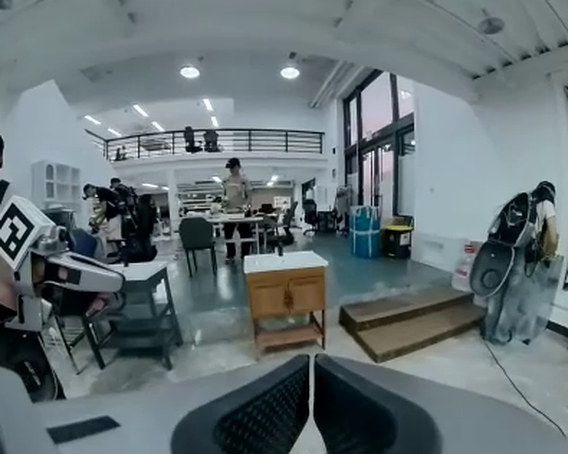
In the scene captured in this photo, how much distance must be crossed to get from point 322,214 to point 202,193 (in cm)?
413.0

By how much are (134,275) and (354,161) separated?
5795 mm

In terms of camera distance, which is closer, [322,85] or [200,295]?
[200,295]

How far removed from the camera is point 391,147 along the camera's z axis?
4.210 meters

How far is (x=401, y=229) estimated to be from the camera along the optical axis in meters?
3.177

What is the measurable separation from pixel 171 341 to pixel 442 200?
364.5cm

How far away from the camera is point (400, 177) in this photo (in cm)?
401.9

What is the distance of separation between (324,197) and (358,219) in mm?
3627

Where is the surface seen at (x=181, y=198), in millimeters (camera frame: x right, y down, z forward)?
(-3494, -994, 7313)

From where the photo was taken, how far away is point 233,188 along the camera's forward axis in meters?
3.464

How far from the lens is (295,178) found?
781.9 centimetres

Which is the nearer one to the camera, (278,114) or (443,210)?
(443,210)

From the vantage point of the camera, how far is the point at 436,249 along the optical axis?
2627 mm

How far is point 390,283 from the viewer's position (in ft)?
7.236

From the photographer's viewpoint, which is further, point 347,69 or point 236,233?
point 347,69

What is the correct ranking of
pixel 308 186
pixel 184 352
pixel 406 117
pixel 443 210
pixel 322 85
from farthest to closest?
pixel 308 186
pixel 322 85
pixel 406 117
pixel 443 210
pixel 184 352

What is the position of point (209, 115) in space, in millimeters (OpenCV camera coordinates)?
(-2568, -3763, 7029)

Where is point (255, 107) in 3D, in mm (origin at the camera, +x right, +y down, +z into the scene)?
(-1002, -3911, 6816)

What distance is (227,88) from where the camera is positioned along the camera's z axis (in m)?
6.255

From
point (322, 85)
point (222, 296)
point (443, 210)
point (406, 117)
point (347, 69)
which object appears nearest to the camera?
point (222, 296)

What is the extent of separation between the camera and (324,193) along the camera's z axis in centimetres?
697.1

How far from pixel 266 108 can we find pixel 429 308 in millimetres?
7213

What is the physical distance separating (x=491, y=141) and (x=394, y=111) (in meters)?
2.544
